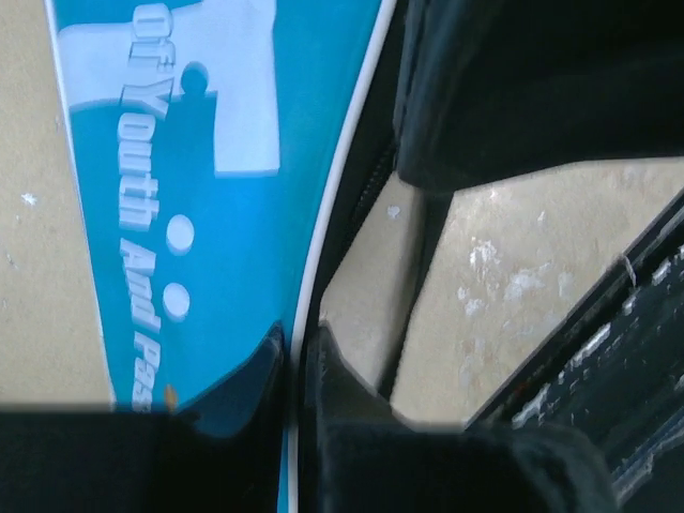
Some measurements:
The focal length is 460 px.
Ranking the spot at pixel <546, 299> and the spot at pixel <180, 303> by depth, the farther comes out as the spot at pixel <546, 299>.
The camera is separated from the spot at pixel <28, 57> by 0.191 m.
Along the camera's viewing axis, the spot at pixel <401, 404> is 0.228 m out.
The image puts the spot at pixel <571, 358> at a depth of 0.224 m.
From the spot at pixel <180, 303> to the spot at pixel <546, 299> it is 0.165 m.
The camera sees the spot at pixel <412, 226> at a depth of 0.211 m.
